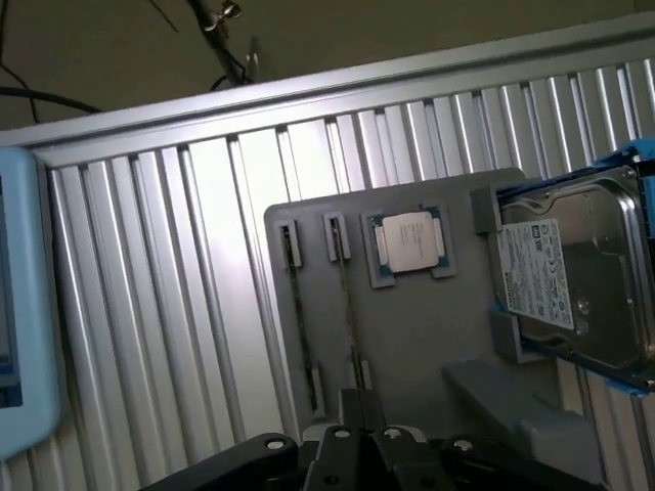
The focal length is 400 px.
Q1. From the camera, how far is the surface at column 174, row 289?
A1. 12.5 inches

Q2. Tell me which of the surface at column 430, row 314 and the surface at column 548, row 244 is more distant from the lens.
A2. the surface at column 430, row 314

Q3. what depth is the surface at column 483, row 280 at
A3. 12.4 inches

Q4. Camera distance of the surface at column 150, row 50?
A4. 47.9 inches

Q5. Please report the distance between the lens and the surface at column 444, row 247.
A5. 11.9 inches

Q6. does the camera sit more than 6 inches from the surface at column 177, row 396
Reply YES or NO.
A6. YES

